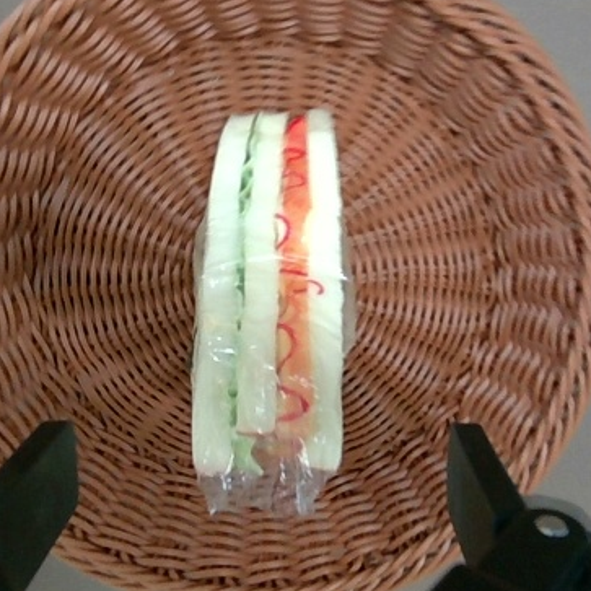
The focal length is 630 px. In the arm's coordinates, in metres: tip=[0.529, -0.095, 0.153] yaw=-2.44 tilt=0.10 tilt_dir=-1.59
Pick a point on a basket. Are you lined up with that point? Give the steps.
Basket: at (49, 240)
Where the gripper would land: (267, 382)
Gap right in the picture ≈ -0.102 m
Gap up in the picture ≈ 0.036 m
Picture right, in the arm's axes = (cos(yaw), sin(yaw)) = (cos(-2.44), sin(-2.44)) = (-0.764, -0.645)
Picture up, in the arm's axes = (-sin(yaw), cos(yaw)) = (0.645, -0.764)
Move = gap right × picture right + gap up × picture up = -0.102 × (-0.764, -0.645) + 0.036 × (0.645, -0.764) = (0.101, 0.038) m
Goal = tip + move = (0.529, -0.095) + (0.101, 0.038) = (0.630, -0.057) m
Distance to move = √(0.101² + 0.038²) = 0.108 m
Lined up (within 0.02 m)? 0.108 ≥ 0.02, so no
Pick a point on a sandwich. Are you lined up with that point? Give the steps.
Sandwich: at (274, 305)
Where the gripper would land: (267, 382)
Gap right in the picture ≈ 0.003 m
Gap up in the picture ≈ 0.020 m
Picture right, in the arm's axes = (cos(yaw), sin(yaw)) = (cos(-2.44), sin(-2.44)) = (-0.764, -0.645)
Picture up, in the arm's axes = (-sin(yaw), cos(yaw)) = (0.645, -0.764)
Move = gap right × picture right + gap up × picture up = 0.003 × (-0.764, -0.645) + 0.020 × (0.645, -0.764) = (0.011, -0.017) m
Goal = tip + move = (0.529, -0.095) + (0.011, -0.017) = (0.540, -0.112) m
Distance to move = √(0.011² + (-0.017)²) = 0.02025 m
Lined up (within 0.02 m)? 0.02025 ≥ 0.02, so no
